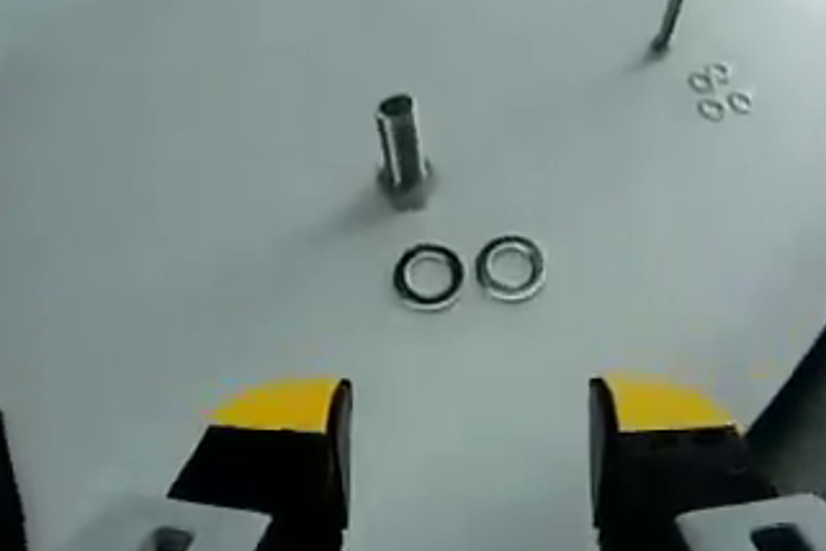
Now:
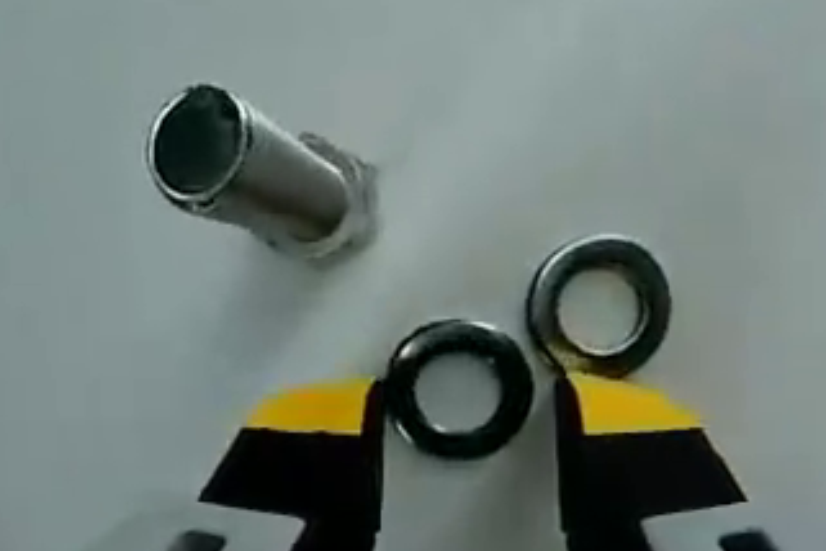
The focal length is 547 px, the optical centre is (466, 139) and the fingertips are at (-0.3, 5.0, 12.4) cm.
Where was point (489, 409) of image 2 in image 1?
[441, 289]
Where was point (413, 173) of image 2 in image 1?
[452, 187]
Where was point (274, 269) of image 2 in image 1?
[371, 201]
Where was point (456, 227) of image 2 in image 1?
[461, 212]
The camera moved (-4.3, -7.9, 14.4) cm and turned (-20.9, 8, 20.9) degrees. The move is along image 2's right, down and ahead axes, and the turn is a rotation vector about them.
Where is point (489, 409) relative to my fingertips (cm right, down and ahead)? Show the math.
Match in image 1: (441, 289)
Lens distortion: significant, but it mostly cancels in the depth
Without the rotation = (441, 289) rotated by (20.9, -8, -20.9) degrees = (385, 103)
Disparity in y = 103 - 409 = -306 px
Pixels from centre = 103 - 139 = -36 px
Depth = (focal length * move down - pixels from centre * move ahead) / disparity = (547 * (-7.9) - (-36) * 14.4) / (-306) = (-4321.3 - (-518.4)) / (-306) = -3802.9 / (-306) = 12.4 cm
Right of the camera: about 0.6 cm
Down from the camera: about 6.7 cm
From the fingertips = (right, down, depth) - fingertips = (0.6, 6.7, 12.4) - (-0.3, 5.0, 12.4) = (0.9, 1.7, 0.0) cm
If I closed now, would that point be between the fingertips? maybe
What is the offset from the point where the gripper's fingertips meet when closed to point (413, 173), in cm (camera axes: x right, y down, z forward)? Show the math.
Match in image 1: (452, 187)
Lens distortion: small
Without the rotation = (452, 187) rotated by (20.9, -8, -20.9) degrees = (355, 4)
Disparity in y = 4 - 173 = -169 px
Pixels from centre = 4 - 139 = -135 px
Depth = (focal length * move down - pixels from centre * move ahead) / disparity = (547 * (-7.9) - (-135) * 14.4) / (-169) = (-4321.3 - (-1944)) / (-169) = -2377.3 / (-169) = 14.1 cm
Right of the camera = (x - centre x) * depth / focal length = (413 - 466) * 14.1 / 547 = -1.4 cm
Down from the camera = (y - centre y) * depth / focal length = (173 - 139) * 14.1 / 547 = 0.9 cm
From the fingertips = (right, down, depth) - fingertips = (-1.4, 0.9, 14.1) - (-0.3, 5.0, 12.4) = (-1.1, -4.1, 1.7) cm
If I closed now, would that point be between the fingertips? no
